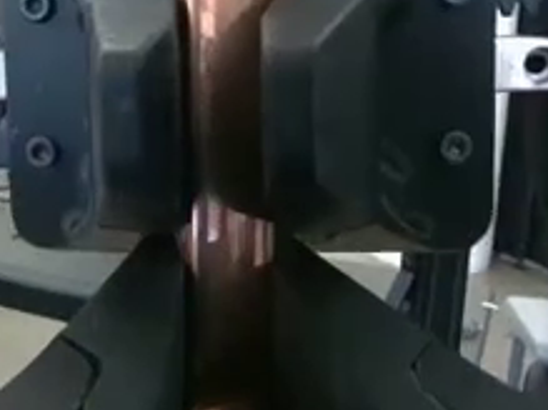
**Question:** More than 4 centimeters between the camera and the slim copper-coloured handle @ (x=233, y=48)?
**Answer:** yes

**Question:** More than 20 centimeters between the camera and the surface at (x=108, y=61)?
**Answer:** no

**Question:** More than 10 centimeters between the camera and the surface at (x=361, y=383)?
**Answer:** no

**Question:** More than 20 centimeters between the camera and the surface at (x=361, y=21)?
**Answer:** no

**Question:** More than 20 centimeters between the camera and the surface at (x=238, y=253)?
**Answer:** no

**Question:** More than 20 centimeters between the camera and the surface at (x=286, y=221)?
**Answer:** no

